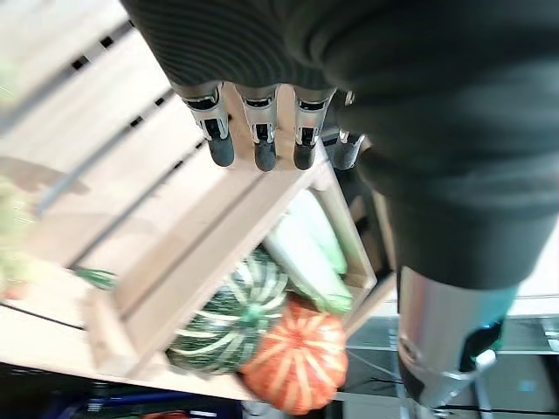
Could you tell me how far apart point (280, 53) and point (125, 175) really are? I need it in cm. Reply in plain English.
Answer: About 36.7 centimetres apart.
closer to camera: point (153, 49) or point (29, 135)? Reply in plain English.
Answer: It looks like point (153, 49) is nearer.
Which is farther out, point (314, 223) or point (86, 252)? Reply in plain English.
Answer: I think point (314, 223).
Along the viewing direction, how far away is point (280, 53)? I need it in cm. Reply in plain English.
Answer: Point (280, 53) sits about 7.3 centimetres away.
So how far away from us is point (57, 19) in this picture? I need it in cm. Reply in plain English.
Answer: Around 27.0 centimetres.
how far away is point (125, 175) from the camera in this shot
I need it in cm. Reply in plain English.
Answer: Roughly 37.0 centimetres from the viewpoint.
